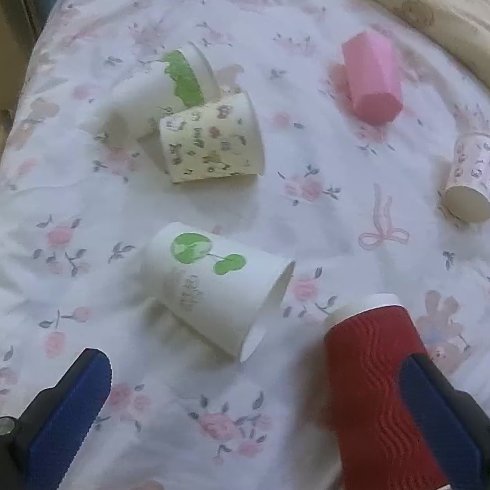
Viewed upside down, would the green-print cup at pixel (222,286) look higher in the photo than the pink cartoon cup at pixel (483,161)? yes
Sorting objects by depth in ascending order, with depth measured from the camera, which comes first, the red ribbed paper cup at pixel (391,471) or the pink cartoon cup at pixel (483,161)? the red ribbed paper cup
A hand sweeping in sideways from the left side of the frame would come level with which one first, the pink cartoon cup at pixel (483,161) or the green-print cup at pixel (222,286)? the green-print cup
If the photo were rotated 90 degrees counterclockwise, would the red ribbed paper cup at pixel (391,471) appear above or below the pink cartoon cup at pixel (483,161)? below
